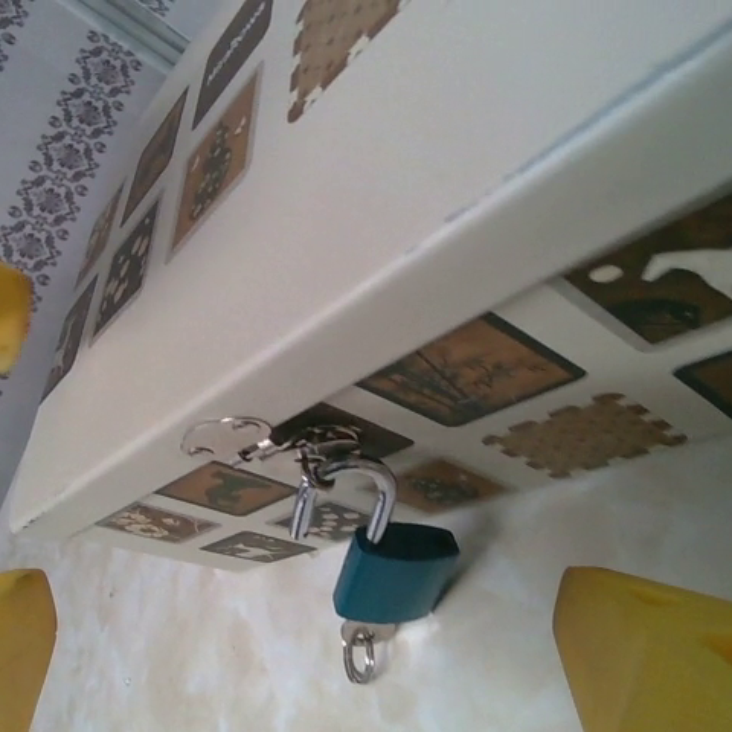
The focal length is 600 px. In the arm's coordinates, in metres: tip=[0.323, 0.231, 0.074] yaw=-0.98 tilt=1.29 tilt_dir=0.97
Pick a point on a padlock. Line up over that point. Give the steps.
Padlock: at (394, 569)
Where the gripper would land: (544, 654)
Offset right in the image ≈ -0.018 m
Offset up in the image ≈ 0.018 m
Image right, in the arm's axes = (cos(yaw), sin(yaw)) = (cos(-0.98), sin(-0.98)) = (0.557, -0.830)
Image up, in the arm's axes = (-sin(yaw), cos(yaw)) = (0.830, 0.557)
Move = offset right * image right + offset up * image up = -0.018 * (0.557, -0.830) + 0.018 * (0.830, 0.557) = (0.005, 0.025) m
New position = tip + move = (0.323, 0.231) + (0.005, 0.025) = (0.328, 0.256) m
Length of the move = sqrt(0.005^2 + 0.025^2) = 0.025 m
Lined up before moving (within 0.02 m)? 0.025 >= 0.02, so no
